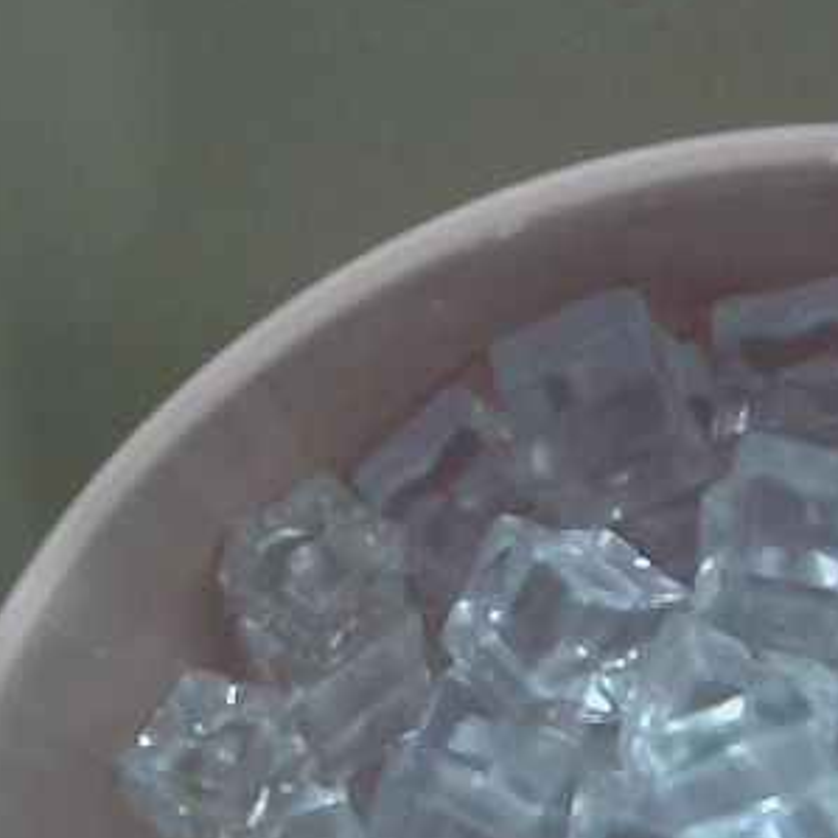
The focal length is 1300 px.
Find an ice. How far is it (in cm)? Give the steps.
Location: (211, 772)
Edges: (163, 836), (271, 696)
Apparent size = √((271 − 163)² + (836 − 696)²) = 177 px
Real size ≈ 2.4 cm
Depth = focal length × real size ÷ apparent size = 1300 × 2.4 ÷ 177 = 17.6 cm
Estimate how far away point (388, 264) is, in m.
0.124
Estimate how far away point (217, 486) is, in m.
0.151
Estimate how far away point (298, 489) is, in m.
0.177
